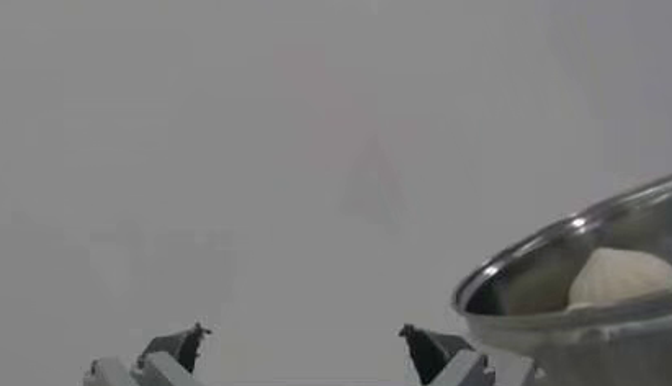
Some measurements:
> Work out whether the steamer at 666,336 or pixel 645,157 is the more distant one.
Pixel 645,157 lies farther out.
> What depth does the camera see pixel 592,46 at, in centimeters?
It's roughly 60.9 centimeters from the lens.
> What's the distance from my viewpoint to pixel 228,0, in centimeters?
56.1 centimeters, roughly.
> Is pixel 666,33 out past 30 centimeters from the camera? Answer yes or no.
yes
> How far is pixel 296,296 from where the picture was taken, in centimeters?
I'd say 57.5 centimeters.
